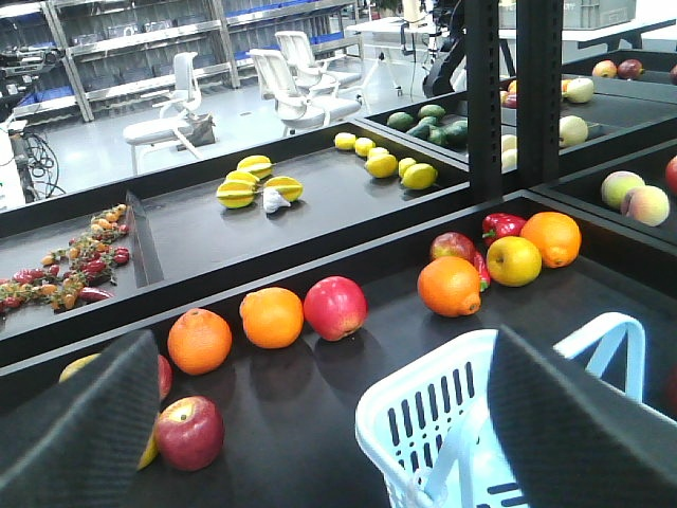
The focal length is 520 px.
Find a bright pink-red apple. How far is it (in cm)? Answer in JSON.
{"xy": [334, 304], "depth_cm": 75.2}
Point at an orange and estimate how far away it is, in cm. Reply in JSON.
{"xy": [201, 338], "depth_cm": 73.9}
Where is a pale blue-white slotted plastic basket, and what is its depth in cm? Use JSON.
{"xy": [424, 429], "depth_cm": 52.1}
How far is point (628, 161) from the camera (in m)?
1.068
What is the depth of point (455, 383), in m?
0.538
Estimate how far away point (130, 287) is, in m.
1.052
